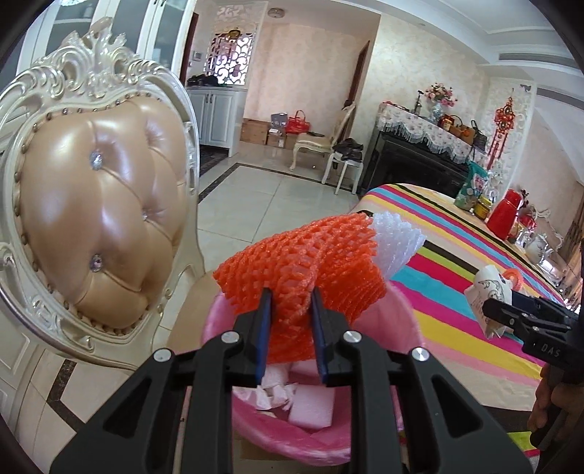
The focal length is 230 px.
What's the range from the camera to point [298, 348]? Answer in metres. 0.11
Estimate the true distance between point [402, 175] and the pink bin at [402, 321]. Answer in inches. 97
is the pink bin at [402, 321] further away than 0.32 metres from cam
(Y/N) N
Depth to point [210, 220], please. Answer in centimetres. 166
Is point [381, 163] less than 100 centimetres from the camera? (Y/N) N
